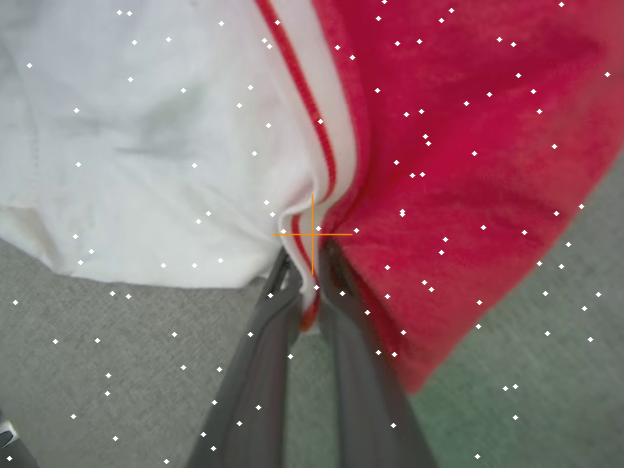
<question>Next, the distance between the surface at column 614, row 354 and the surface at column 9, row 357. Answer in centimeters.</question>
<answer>22.3 centimeters</answer>
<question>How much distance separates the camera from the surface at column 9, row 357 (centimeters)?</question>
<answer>13.1 centimeters</answer>
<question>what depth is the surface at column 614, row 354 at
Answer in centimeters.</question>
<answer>8.6 centimeters</answer>
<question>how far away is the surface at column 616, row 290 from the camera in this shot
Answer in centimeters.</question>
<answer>8.6 centimeters</answer>
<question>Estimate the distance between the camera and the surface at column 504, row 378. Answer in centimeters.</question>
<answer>9.1 centimeters</answer>
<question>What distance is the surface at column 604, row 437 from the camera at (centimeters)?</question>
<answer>8.8 centimeters</answer>
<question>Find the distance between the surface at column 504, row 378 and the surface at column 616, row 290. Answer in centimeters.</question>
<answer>3.9 centimeters</answer>
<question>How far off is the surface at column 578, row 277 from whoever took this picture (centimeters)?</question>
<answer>8.7 centimeters</answer>
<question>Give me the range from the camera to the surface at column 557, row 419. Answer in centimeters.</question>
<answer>8.9 centimeters</answer>
